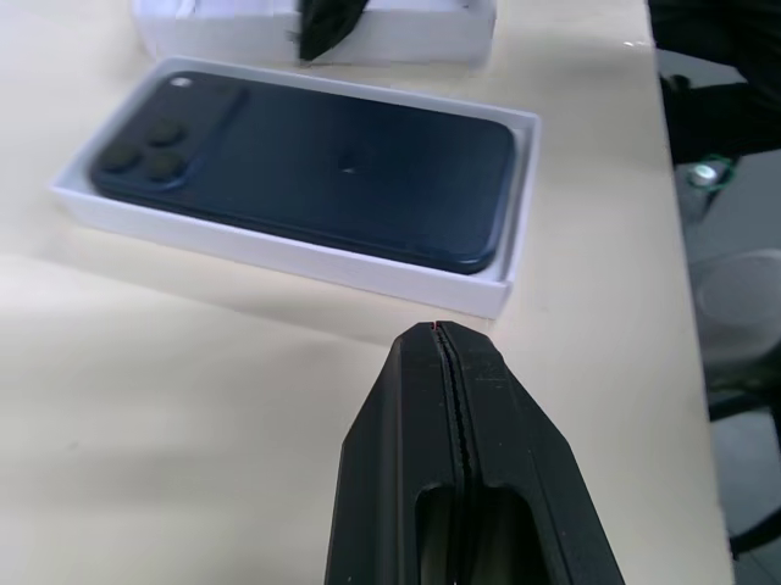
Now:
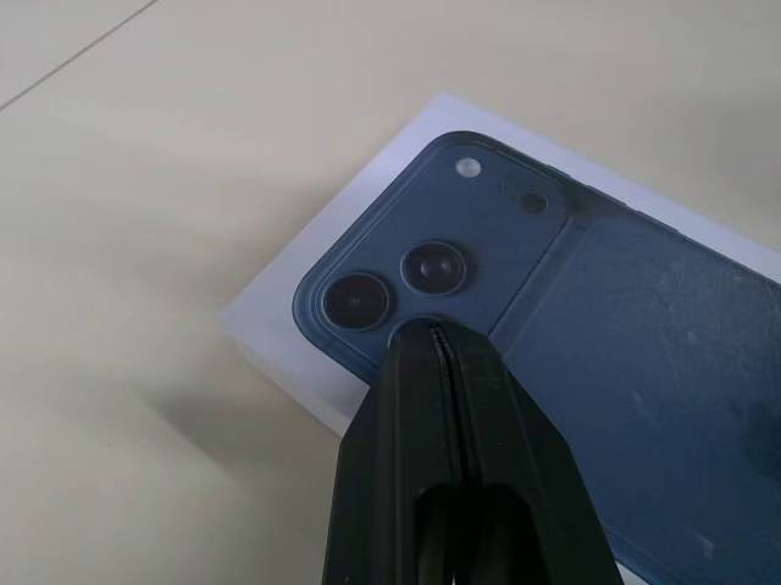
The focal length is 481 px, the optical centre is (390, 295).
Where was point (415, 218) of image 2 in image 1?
[156, 105]
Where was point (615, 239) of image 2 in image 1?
[279, 90]
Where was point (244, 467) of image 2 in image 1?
[81, 263]
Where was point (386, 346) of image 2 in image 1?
[146, 165]
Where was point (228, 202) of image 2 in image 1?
[42, 142]
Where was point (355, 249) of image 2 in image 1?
[120, 126]
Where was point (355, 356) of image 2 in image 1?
[128, 173]
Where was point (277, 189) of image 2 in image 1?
[75, 127]
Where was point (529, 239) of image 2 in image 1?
[227, 101]
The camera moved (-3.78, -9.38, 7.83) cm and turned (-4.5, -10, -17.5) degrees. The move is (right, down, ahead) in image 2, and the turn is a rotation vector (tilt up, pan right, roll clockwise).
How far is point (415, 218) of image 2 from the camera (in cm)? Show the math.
Same point in image 1: (156, 105)
Lens distortion: small
Without the rotation = (156, 105) rotated by (4.5, 10, 17.5) degrees = (315, 24)
Parallax in y = 24 − 218 = -194 px
Pixels from centre = 24 − 295 = -271 px
Depth = (focal length × move down − pixels from centre × move ahead) / parallax = (481 × (-9.38) − (-271) × 7.83) / (-194) = (-4511.78 − (-2121.93)) / (-194) = -2389.85 / (-194) = 12.3 cm
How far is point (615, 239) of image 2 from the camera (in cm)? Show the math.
Same point in image 1: (279, 90)
Lens distortion: small
Without the rotation = (279, 90) rotated by (4.5, 10, 17.5) degrees = (435, 35)
Parallax in y = 35 − 239 = -204 px
Pixels from centre = 35 − 295 = -260 px
Depth = (focal length × move down − pixels from centre × move ahead) / parallax = (481 × (-9.38) − (-260) × 7.83) / (-204) = (-4511.78 − (-2035.8)) / (-204) = -2475.98 / (-204) = 12.1 cm
